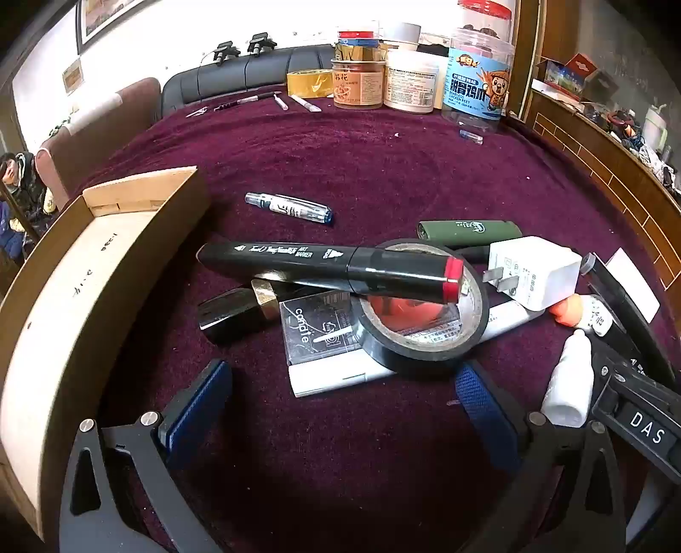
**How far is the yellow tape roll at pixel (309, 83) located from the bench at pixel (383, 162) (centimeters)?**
30.4 cm

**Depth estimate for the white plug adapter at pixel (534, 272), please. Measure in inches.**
4.0 in

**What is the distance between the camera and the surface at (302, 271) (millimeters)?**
97 mm

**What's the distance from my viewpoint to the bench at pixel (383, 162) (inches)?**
8.6 in

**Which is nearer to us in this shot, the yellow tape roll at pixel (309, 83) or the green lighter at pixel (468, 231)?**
the green lighter

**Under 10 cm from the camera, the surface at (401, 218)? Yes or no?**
no

